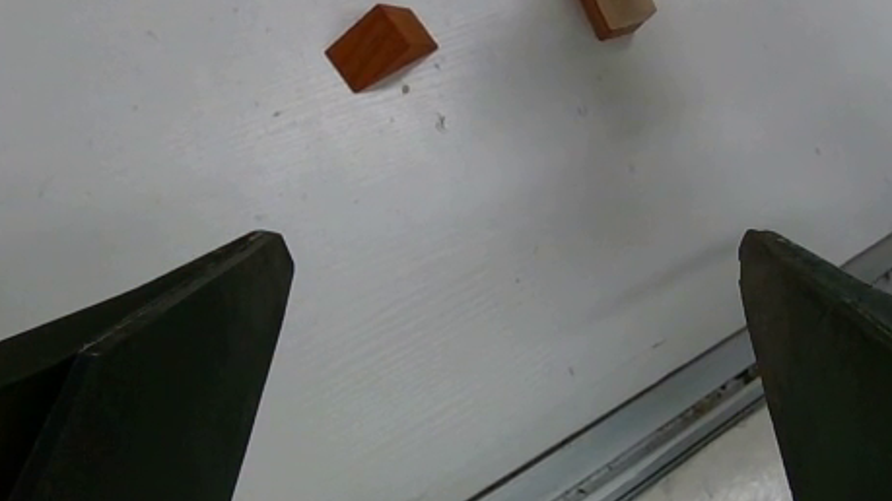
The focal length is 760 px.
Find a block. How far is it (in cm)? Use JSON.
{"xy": [389, 39], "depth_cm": 40.0}
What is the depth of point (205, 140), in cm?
37.2
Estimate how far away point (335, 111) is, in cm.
40.2
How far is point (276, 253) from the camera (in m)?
0.148
